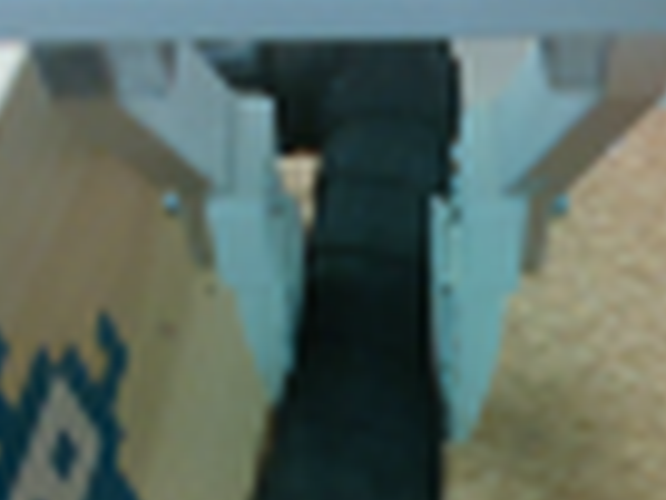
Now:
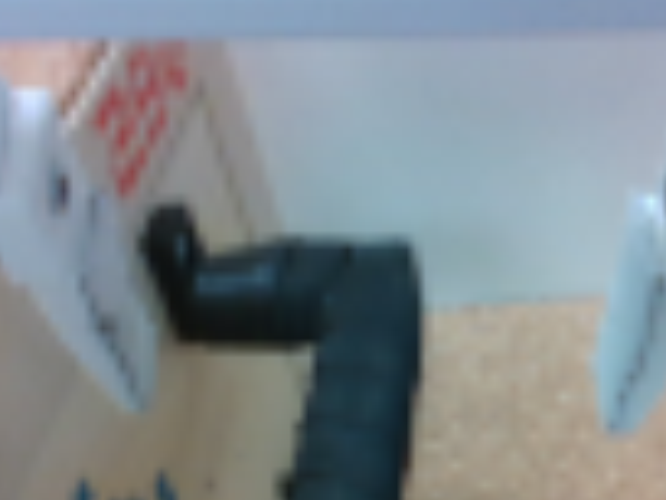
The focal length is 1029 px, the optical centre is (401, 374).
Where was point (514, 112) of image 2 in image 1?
out of view
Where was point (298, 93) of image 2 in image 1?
out of view
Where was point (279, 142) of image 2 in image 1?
out of view
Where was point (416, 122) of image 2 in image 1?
out of view
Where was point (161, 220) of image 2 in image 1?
out of view
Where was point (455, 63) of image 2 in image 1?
out of view
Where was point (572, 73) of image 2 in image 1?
out of view
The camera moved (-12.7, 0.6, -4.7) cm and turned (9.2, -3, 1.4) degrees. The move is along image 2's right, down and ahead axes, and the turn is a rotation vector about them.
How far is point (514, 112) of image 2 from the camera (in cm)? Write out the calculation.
Same point in image 1: out of view, so can't triangulate
Depth by eye ≈ 48.7 cm
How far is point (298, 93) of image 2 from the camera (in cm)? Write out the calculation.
Same point in image 1: out of view, so can't triangulate
Depth by eye ≈ 50.4 cm
